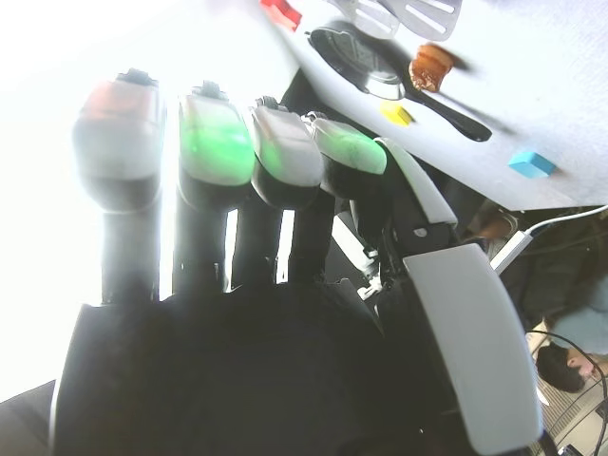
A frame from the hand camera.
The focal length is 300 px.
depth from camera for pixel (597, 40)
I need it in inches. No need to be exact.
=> The distance from the camera to pixel (597, 40) is 8 in.
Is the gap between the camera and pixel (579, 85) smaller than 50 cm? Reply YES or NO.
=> YES.
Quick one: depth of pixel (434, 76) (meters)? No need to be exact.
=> Pixel (434, 76) sits 0.33 m from the camera.
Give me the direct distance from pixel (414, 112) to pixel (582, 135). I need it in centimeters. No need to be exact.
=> Measured in 3D, the distance from pixel (414, 112) to pixel (582, 135) is 29 cm.
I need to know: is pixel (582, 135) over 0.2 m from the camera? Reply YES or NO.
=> YES.
